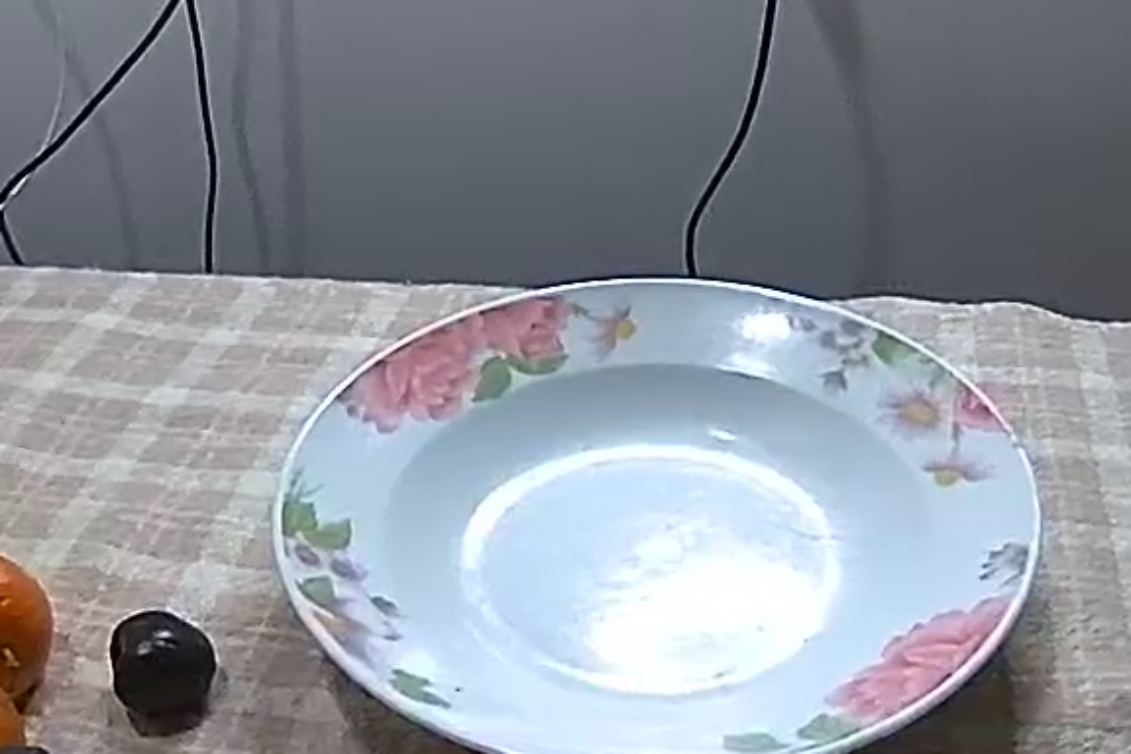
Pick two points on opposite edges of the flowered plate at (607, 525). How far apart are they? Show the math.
Real size ≈ 17.0 cm
Opposite edges: (277, 532), (1039, 532)
Apparent size = 1039 − 277 = 762 px
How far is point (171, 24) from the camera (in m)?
0.55
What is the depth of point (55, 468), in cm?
33.7
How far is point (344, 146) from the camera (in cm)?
57.1
